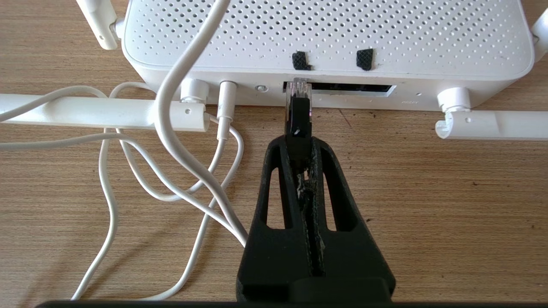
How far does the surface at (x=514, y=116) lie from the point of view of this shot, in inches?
About 5.3 inches.
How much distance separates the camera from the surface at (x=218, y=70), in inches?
About 5.2 inches.
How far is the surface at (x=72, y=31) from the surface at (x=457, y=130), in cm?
About 23.6 centimeters.
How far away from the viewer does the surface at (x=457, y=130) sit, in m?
About 0.133 meters.
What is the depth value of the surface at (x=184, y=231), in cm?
About 14.3 centimeters.
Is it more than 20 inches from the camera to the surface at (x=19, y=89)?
No.
